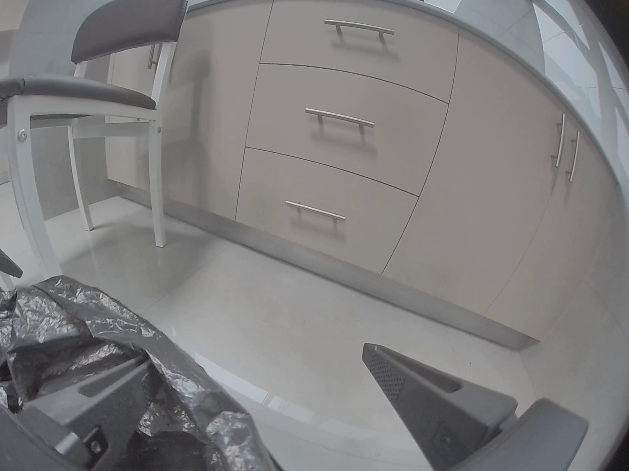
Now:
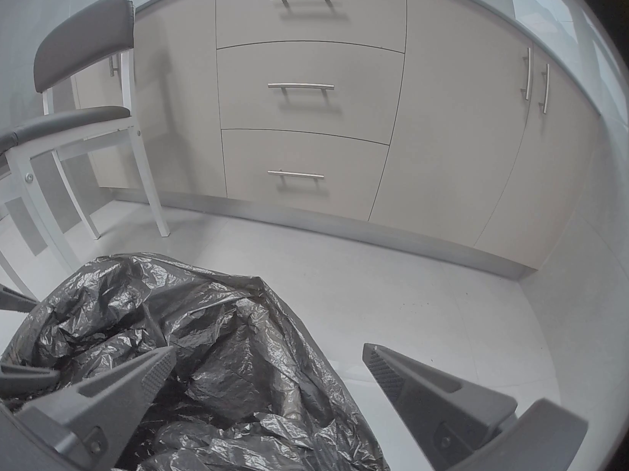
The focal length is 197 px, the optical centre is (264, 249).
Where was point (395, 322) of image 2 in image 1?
hidden
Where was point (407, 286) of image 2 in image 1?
[412, 350]
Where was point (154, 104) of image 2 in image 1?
[183, 106]
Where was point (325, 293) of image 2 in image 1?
[324, 346]
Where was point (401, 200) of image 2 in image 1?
[421, 257]
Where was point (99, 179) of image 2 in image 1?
[110, 169]
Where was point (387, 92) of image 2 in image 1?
[425, 141]
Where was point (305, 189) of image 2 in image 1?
[321, 228]
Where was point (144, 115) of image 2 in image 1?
[170, 116]
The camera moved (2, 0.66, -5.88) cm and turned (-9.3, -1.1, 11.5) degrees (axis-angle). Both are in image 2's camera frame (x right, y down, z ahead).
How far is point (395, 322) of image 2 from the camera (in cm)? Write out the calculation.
In image 1: hidden, so can't triangulate
Depth by eye ≈ 40.6 cm
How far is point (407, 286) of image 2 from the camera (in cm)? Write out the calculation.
In image 1: (412, 350)
Lens distortion: too large to triangulate
Depth by eye ≈ 48.8 cm
